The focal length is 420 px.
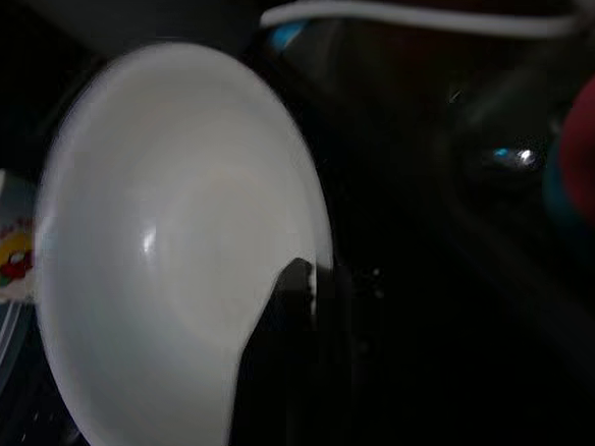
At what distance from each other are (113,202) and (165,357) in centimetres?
6.9

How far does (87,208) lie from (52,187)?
0.050 feet

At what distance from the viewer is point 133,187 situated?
0.570ft

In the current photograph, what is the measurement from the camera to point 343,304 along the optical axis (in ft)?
0.274

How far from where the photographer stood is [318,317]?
80 millimetres

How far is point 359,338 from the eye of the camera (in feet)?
0.247

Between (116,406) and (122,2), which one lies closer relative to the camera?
(116,406)

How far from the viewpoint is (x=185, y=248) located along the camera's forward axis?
6.80 inches

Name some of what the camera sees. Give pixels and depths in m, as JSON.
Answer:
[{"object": "bowl", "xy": [175, 237], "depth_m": 0.175}]

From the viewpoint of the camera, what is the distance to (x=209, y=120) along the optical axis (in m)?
0.149

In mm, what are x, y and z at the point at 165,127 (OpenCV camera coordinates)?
(-51, -37, 156)

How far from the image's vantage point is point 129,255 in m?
0.180

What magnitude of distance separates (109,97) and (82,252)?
0.070m

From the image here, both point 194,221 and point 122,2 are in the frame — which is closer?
point 194,221

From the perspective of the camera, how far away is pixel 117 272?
0.587ft

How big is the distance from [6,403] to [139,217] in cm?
25.6

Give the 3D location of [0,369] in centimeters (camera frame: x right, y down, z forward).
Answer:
(-23.4, 11.5, 32.0)
